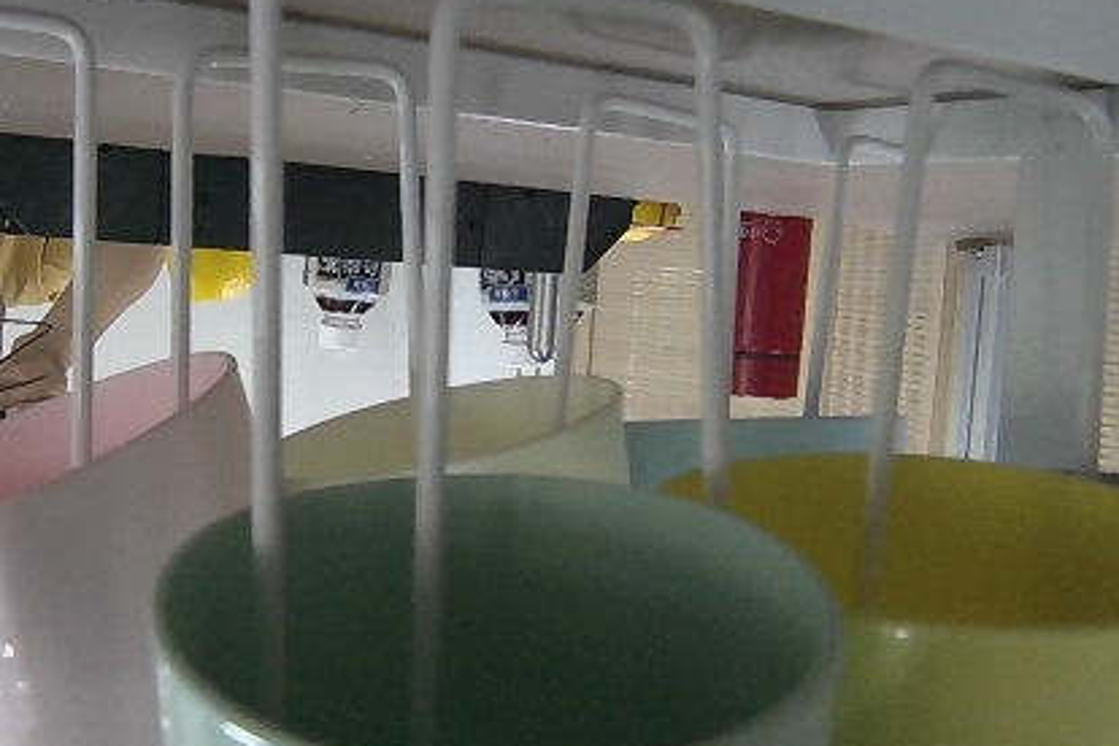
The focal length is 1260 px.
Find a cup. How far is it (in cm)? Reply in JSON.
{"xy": [639, 652], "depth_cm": 15.6}
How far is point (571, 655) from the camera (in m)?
0.161
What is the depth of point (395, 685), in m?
0.162
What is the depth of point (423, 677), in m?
0.156
